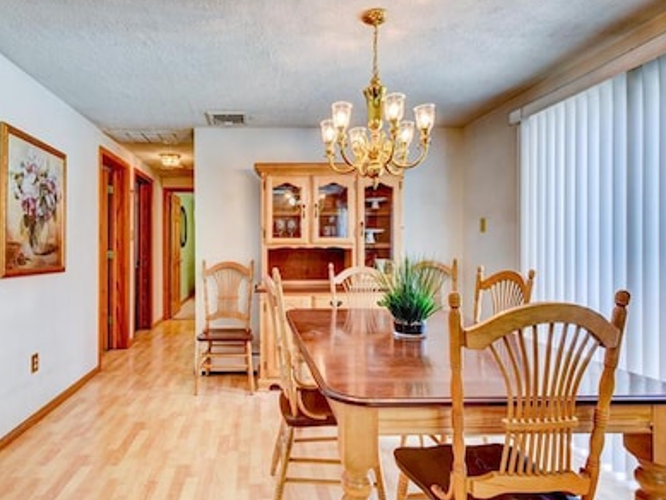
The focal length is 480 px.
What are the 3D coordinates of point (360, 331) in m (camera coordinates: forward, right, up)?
(2.27, 0.11, -0.37)

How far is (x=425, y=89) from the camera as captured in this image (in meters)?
3.39

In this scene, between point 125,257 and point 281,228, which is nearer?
point 281,228

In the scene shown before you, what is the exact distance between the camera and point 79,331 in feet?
11.7

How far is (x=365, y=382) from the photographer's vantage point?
1.42 meters

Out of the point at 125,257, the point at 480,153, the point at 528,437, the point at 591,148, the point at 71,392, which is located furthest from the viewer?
the point at 125,257

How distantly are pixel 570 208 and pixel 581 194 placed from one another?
0.11m

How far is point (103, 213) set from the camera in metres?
4.18

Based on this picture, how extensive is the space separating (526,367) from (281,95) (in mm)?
2621

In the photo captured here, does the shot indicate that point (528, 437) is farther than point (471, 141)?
No

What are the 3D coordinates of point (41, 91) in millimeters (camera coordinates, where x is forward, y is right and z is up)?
(2900, -1912, 1044)

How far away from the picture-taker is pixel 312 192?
3949 mm

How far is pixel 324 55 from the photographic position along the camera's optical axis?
2675 millimetres

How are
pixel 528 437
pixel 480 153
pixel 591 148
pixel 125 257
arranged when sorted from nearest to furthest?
pixel 528 437 < pixel 591 148 < pixel 480 153 < pixel 125 257

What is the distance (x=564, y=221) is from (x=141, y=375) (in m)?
3.35

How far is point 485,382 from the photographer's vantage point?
1483 mm

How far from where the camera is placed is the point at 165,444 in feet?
8.62

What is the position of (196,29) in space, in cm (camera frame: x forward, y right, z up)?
(224, -66, 106)

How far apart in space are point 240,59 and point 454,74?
133 centimetres

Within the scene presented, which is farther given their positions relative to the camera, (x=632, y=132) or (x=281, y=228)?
(x=281, y=228)

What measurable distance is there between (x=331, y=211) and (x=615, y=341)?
2.92 metres

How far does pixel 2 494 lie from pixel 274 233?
2546 mm

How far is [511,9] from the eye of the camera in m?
2.24
